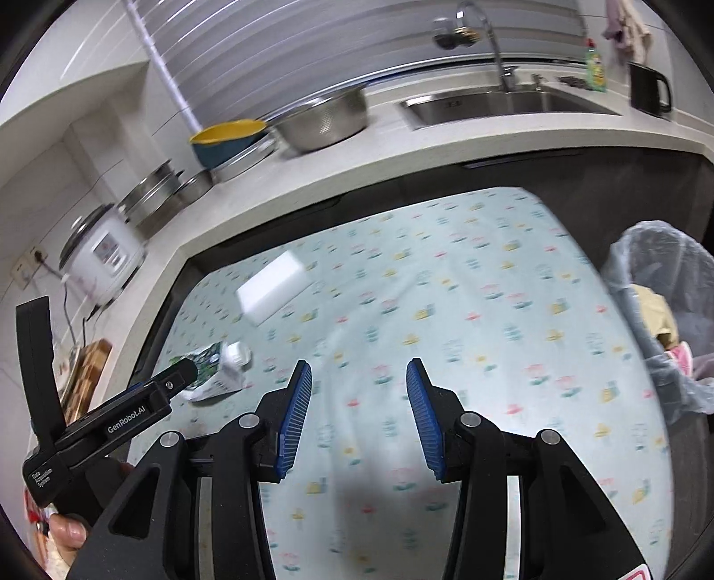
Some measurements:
In the comparison between the spot at (367, 379) and the spot at (211, 109), the closer to the camera is the spot at (367, 379).
In the comparison between the spot at (504, 109) and the spot at (326, 382), the closer to the camera is the spot at (326, 382).
In the comparison between the spot at (142, 165) and the spot at (408, 437), the closer to the camera is the spot at (408, 437).
From the lens, the spot at (426, 501) is about 16 cm away.
The spot at (326, 382) and the spot at (426, 501) sit about 15 cm from each other.
